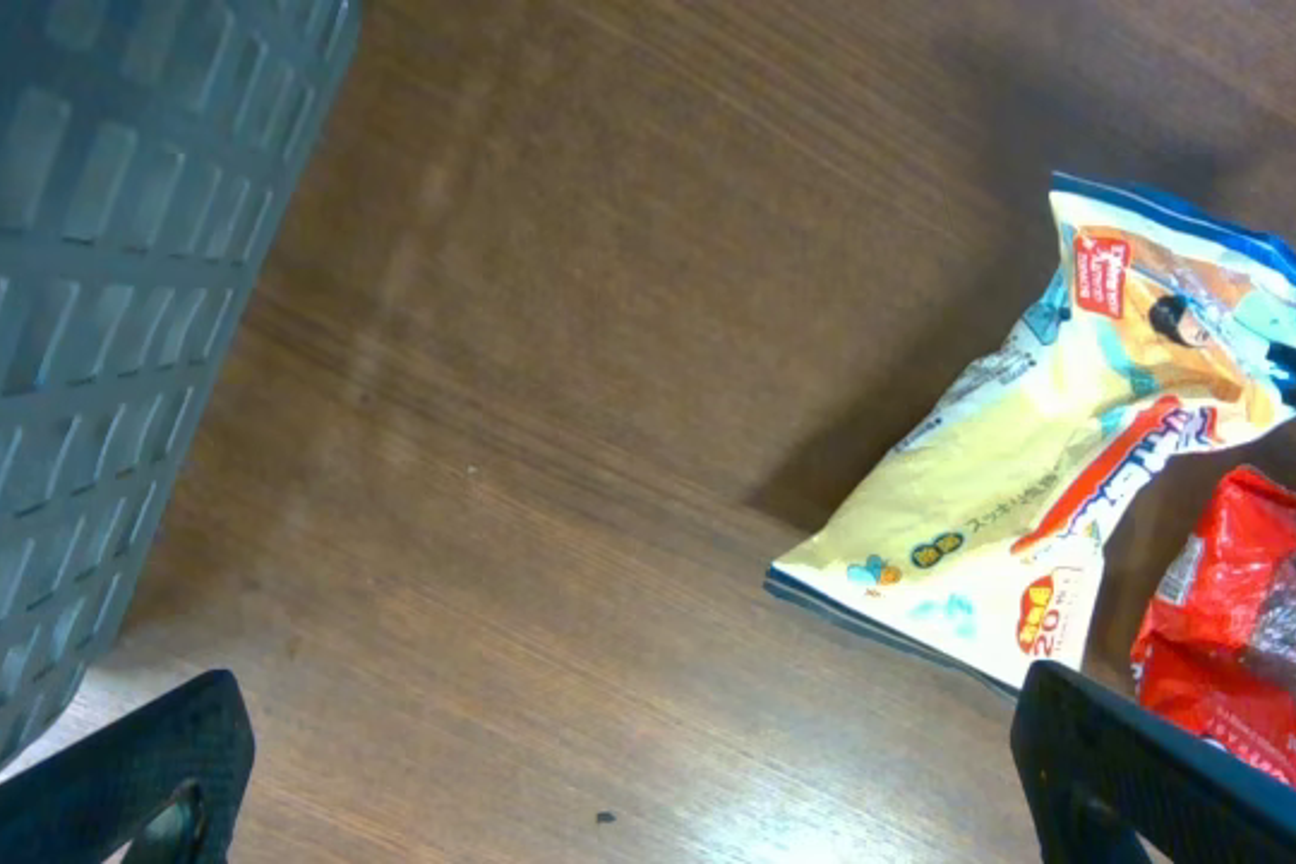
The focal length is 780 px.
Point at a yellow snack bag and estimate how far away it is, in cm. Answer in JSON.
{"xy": [1189, 337], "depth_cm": 23.5}
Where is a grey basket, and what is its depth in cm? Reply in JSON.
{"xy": [94, 128], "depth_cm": 15.8}
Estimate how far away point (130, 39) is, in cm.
15.8
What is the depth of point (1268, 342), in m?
0.24
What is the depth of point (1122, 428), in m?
0.26
